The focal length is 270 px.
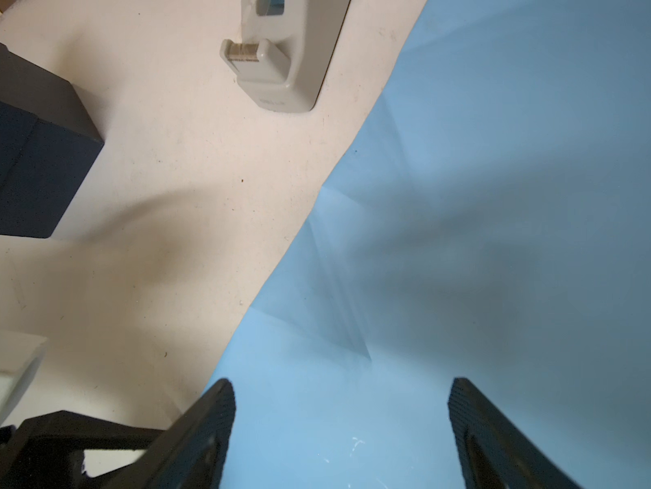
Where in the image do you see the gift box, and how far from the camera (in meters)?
[14, 161], 0.259 meters

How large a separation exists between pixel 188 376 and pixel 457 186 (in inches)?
8.35

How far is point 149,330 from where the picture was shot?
223 mm

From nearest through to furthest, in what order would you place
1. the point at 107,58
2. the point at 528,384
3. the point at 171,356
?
the point at 528,384 → the point at 171,356 → the point at 107,58

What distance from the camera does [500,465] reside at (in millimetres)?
63

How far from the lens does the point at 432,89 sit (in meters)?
0.150

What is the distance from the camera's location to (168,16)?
26.4cm

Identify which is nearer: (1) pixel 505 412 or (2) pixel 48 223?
(1) pixel 505 412

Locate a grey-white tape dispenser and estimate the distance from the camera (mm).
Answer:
[280,63], 157 mm

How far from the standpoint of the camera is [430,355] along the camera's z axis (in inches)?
5.43

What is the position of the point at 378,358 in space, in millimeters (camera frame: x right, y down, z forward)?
(29, 57, 148)

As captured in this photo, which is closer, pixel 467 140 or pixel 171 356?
pixel 467 140

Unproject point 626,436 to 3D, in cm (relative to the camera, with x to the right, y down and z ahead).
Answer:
(12.1, 7.2, 10.5)

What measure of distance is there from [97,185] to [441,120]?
32.2 centimetres

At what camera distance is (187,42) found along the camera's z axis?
24.7 cm

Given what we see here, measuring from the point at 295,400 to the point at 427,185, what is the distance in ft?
0.454

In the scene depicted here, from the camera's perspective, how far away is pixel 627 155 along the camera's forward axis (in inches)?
4.41

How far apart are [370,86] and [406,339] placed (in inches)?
5.53

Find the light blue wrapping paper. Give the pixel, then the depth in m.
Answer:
(492, 212), 0.132 m

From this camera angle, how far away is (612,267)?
0.111m
